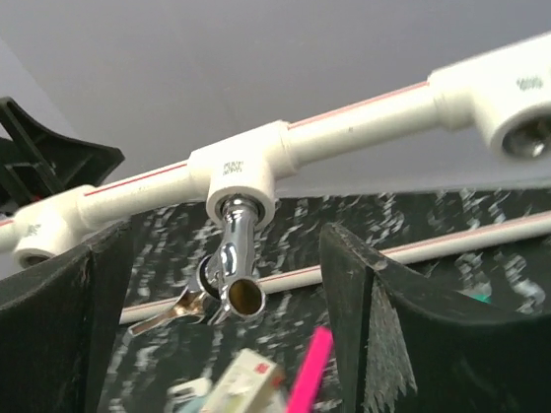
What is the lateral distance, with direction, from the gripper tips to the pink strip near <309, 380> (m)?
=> right 0.084 meters
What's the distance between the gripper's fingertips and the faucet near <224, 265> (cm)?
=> about 5.8 centimeters
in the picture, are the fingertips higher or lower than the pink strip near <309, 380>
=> higher
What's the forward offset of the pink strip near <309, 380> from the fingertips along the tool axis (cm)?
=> about 6.3 centimeters
